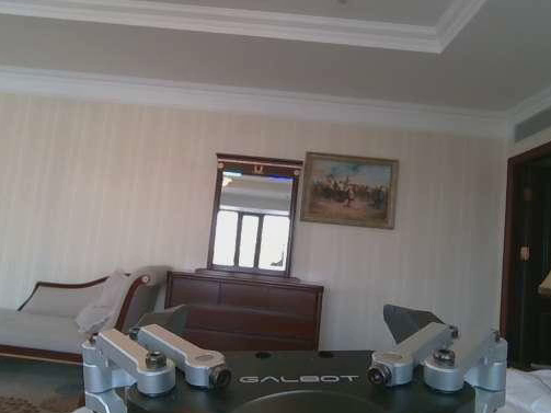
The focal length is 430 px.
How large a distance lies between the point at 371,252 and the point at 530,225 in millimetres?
1319

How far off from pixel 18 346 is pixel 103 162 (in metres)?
1.632

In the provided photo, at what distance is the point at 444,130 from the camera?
3863 millimetres

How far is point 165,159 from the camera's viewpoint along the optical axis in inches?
148.32

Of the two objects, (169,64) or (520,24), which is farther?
(169,64)

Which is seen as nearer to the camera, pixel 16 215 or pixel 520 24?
pixel 520 24

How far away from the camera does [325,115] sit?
150.86 inches

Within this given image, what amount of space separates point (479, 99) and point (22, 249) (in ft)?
13.295

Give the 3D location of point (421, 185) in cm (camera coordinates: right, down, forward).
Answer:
(126.9, -17.9, 380.0)

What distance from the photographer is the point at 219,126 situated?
3.815 m

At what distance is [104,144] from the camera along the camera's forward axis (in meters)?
3.768

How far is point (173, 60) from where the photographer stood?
10.945 ft

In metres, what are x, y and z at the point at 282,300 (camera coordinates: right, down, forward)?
(0.049, 0.696, 3.176)

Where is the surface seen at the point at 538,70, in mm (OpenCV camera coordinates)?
(1823, -941, 3047)

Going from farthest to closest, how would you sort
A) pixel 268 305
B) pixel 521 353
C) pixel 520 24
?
pixel 521 353, pixel 268 305, pixel 520 24

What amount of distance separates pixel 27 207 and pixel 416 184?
339.1cm

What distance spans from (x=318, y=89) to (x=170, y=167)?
1434 mm

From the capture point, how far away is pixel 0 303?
3.565 metres

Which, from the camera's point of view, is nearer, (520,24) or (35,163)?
(520,24)

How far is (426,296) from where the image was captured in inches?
145.08

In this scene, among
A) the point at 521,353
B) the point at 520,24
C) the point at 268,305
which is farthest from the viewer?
the point at 521,353

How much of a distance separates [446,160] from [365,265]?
117.4 centimetres

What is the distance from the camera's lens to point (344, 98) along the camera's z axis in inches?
150.41
